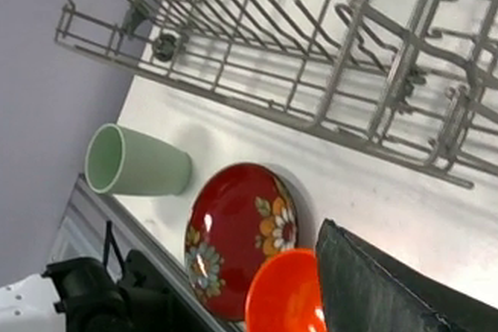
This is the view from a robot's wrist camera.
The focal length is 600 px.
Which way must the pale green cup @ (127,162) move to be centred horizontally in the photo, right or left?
right

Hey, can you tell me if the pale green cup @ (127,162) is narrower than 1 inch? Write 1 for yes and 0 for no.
0

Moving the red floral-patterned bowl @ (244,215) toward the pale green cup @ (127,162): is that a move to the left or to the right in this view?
left

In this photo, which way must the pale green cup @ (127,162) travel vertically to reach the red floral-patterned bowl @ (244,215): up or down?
down

